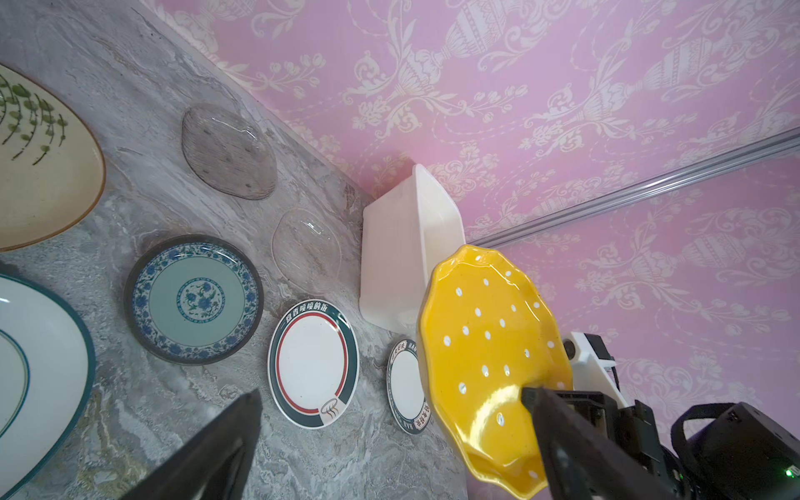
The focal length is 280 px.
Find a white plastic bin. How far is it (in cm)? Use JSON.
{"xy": [412, 236], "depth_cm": 57.5}
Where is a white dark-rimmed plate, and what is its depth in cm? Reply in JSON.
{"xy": [409, 407], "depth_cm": 61.6}
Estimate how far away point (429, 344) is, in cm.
23.0
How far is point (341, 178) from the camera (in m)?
0.69
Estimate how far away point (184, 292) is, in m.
0.34
